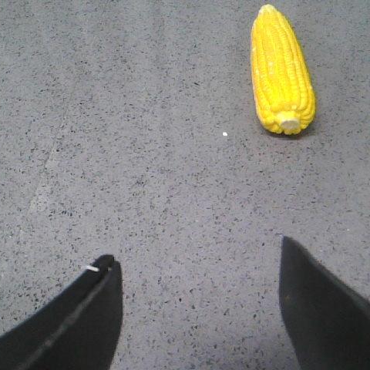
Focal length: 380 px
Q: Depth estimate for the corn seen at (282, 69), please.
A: About 33.5 centimeters.
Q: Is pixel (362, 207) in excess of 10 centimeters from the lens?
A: Yes.
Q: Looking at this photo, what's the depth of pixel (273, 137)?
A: About 34.9 centimeters.
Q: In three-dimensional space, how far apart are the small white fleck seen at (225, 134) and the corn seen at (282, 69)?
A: About 7.6 centimeters.
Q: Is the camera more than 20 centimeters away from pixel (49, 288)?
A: Yes.
